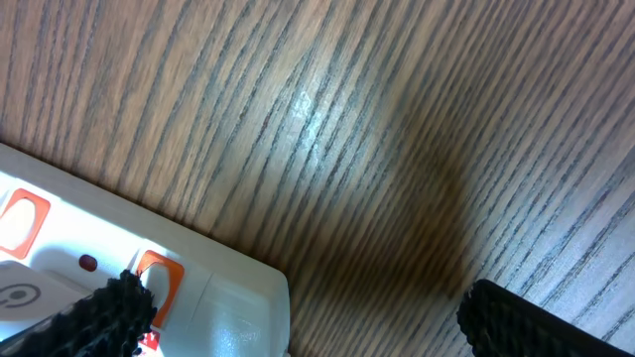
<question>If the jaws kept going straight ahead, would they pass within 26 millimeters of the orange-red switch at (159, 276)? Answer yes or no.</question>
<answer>no</answer>
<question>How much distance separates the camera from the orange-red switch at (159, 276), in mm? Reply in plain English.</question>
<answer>The camera is 103 millimeters from the orange-red switch at (159, 276).</answer>
